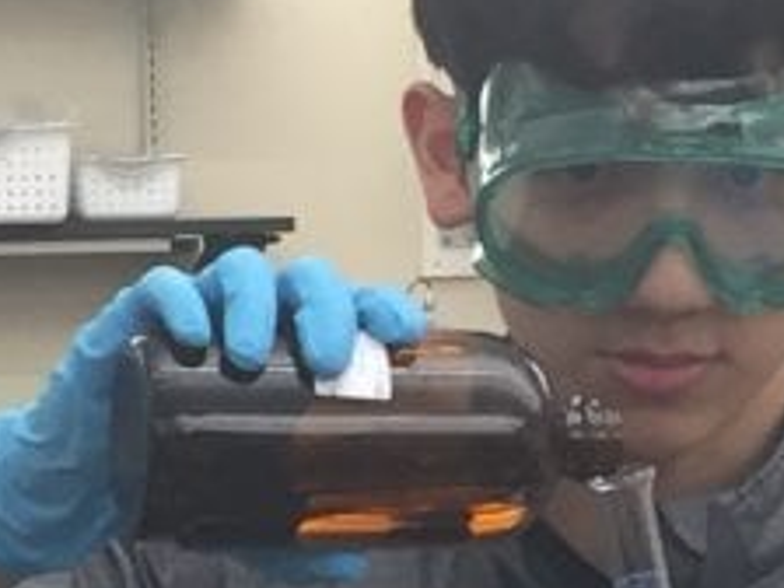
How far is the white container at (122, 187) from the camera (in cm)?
455.1
